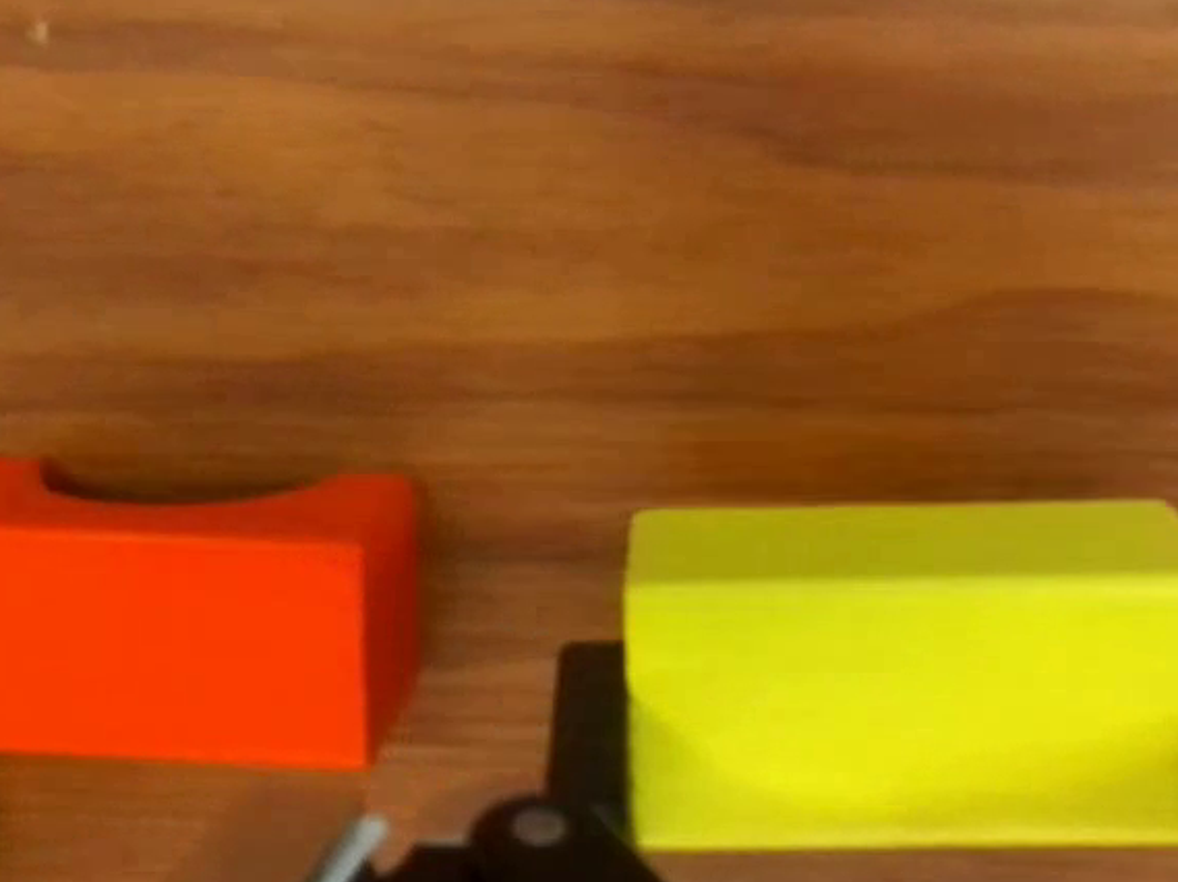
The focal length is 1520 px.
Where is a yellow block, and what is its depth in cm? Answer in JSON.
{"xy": [930, 673], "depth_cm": 14.9}
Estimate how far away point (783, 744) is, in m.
0.151
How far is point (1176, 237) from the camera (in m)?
0.186
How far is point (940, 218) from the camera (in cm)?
18.8
